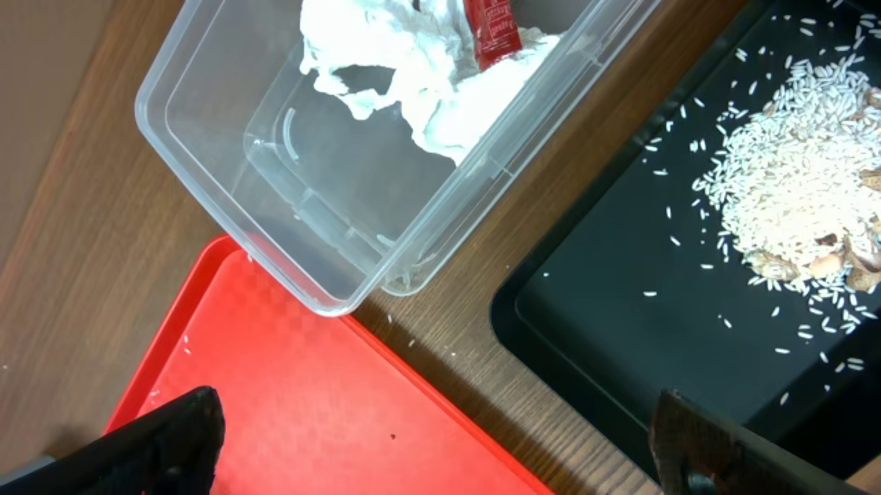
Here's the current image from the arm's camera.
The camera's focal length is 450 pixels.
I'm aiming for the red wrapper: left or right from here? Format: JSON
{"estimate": "right"}

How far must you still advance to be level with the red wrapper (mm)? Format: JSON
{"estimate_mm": 208}

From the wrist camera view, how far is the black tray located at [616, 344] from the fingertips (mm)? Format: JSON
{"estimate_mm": 218}

